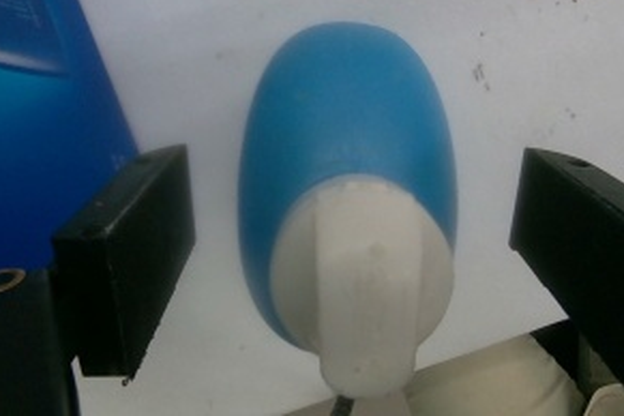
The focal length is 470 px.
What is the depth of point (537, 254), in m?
0.104
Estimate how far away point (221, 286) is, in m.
0.280
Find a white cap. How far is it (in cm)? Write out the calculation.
Pixel: (361, 260)
Edges: (302, 199), (415, 348)
Apparent size = √((415 − 302)² + (348 − 199)²) = 187 px
True size ≈ 3.2 cm
Depth = focal length × true size ÷ apparent size = 470 × 3.2 ÷ 187 = 8.0 cm
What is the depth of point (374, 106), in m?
0.099
